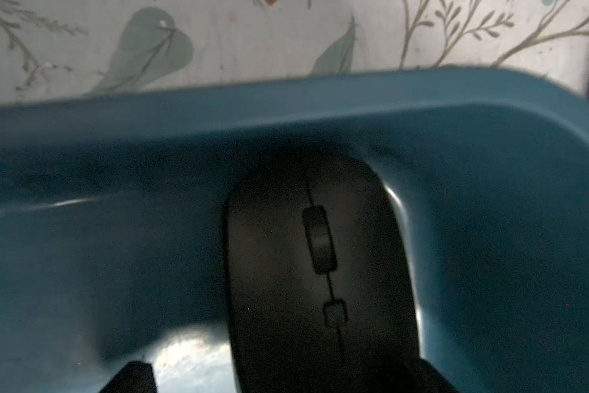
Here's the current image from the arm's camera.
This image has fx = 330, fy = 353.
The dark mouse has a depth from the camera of 87 mm.
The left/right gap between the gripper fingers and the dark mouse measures 14 mm to the right.
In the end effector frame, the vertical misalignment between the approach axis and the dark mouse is 23 mm up.
